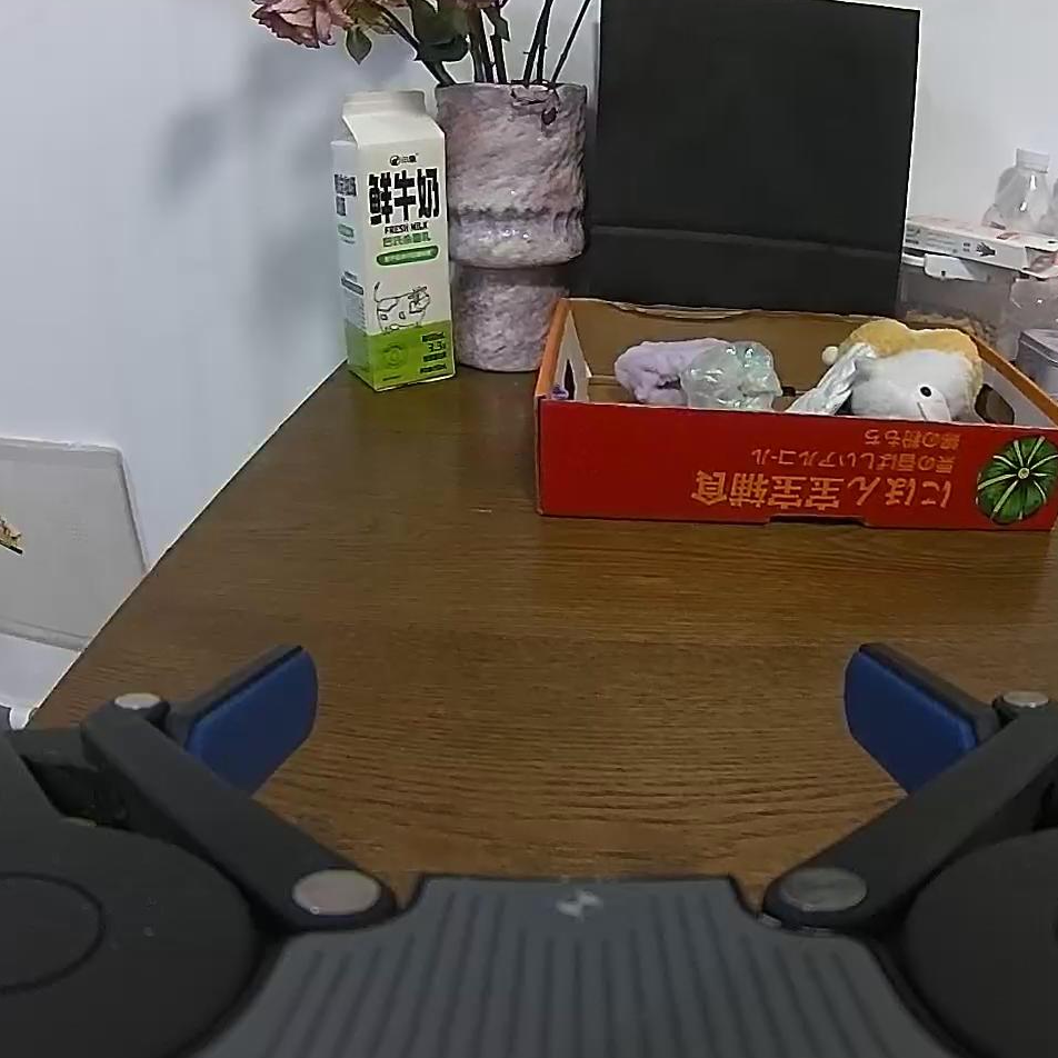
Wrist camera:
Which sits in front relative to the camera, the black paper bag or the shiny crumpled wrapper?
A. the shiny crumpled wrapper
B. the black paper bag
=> A.
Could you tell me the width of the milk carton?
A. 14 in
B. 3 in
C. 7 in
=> B.
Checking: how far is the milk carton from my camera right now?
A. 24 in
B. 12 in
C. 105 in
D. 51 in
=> A.
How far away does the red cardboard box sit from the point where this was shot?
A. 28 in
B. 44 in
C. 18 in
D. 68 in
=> C.
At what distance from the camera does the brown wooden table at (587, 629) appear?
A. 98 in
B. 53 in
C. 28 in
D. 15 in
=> D.
